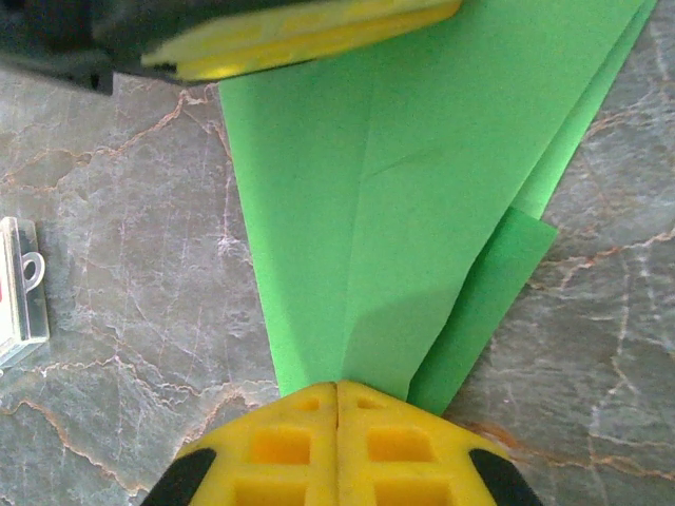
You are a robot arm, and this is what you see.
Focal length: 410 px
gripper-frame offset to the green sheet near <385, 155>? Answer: Right by 0.010m, then up by 0.050m, then forward by 0.026m.
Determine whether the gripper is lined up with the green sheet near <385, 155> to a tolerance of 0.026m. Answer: No.
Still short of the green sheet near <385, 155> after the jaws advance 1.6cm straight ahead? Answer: Yes.
